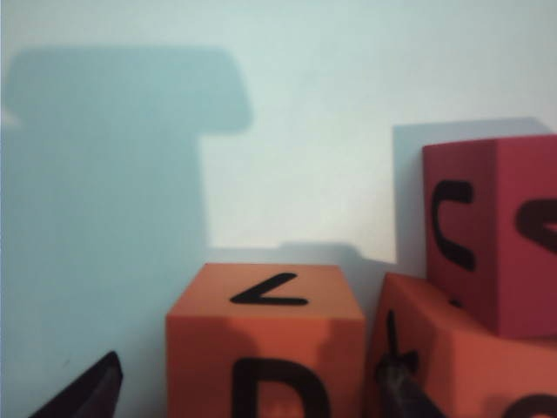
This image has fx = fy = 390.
In this image, the depth of the spot at 403,312 is roughly 124 mm.
Straight-line distance, the spot at 504,111 to the spot at 528,238: 67 mm.
The spot at 504,111 has a depth from the camera of 144 mm.
Comparing the spot at 528,238 with the spot at 190,16, the nearer to the camera is the spot at 528,238.
